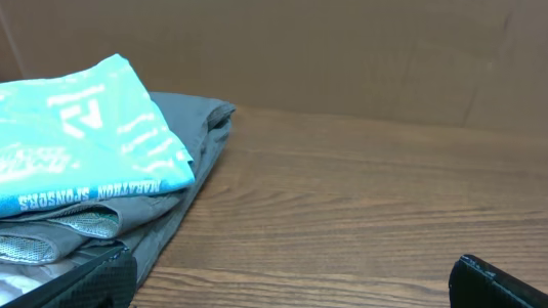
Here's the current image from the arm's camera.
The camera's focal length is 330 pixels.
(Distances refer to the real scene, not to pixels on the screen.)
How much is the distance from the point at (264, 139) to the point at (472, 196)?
304mm
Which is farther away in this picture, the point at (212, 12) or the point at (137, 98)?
the point at (212, 12)
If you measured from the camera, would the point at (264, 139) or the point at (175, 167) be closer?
the point at (175, 167)
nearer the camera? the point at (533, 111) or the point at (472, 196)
the point at (472, 196)
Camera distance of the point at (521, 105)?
599mm
